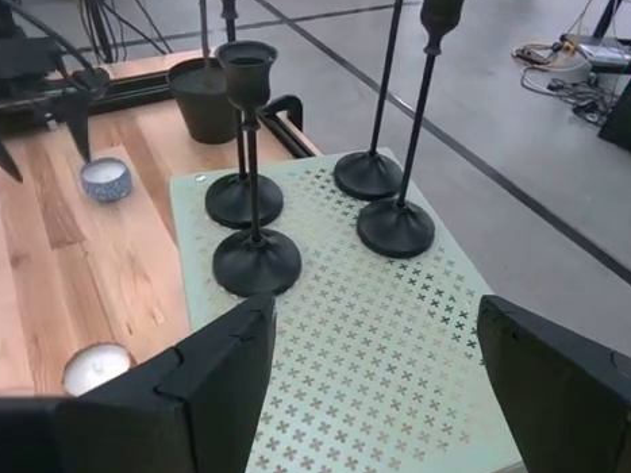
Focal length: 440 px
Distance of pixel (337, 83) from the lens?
2780 millimetres

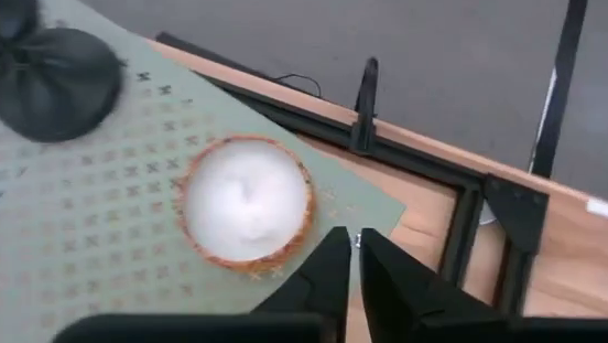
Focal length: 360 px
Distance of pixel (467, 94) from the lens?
1274 millimetres

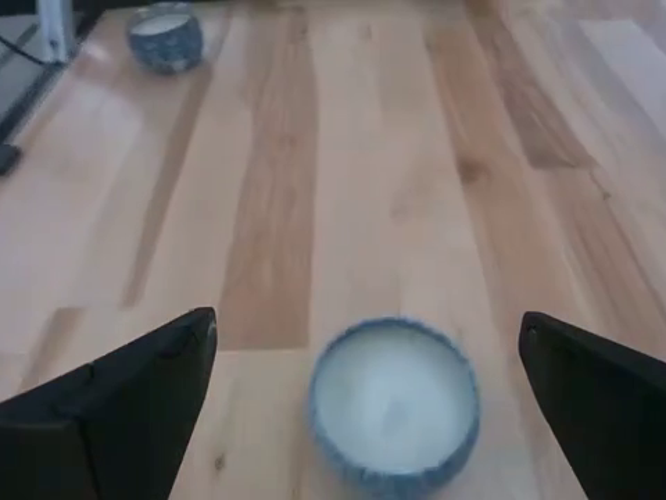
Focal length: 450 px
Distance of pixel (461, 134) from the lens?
299 millimetres

